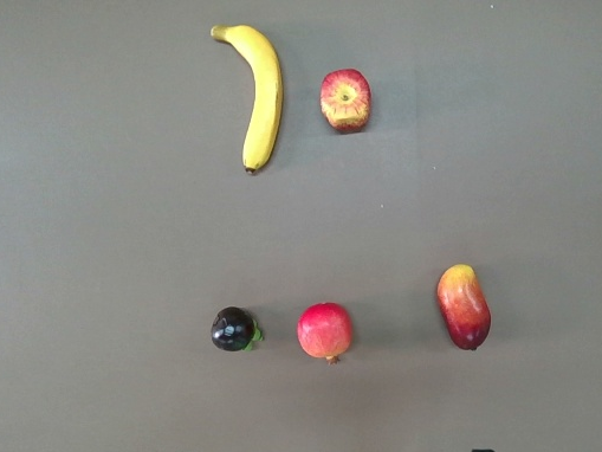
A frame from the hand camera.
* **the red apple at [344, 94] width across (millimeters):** 60
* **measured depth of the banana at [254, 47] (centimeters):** 58.4
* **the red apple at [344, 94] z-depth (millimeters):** 564
